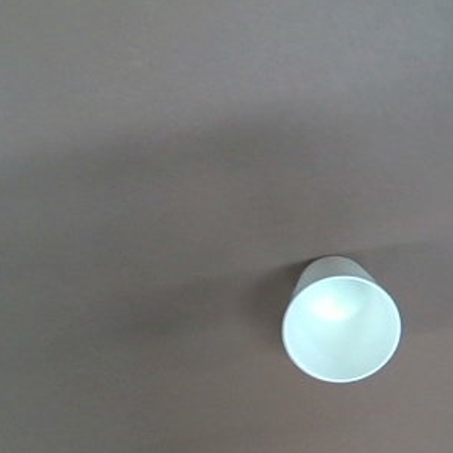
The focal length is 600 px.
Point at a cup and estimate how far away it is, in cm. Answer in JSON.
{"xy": [341, 323], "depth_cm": 46.7}
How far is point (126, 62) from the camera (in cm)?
40.8
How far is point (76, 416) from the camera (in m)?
0.489
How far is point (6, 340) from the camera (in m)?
0.466
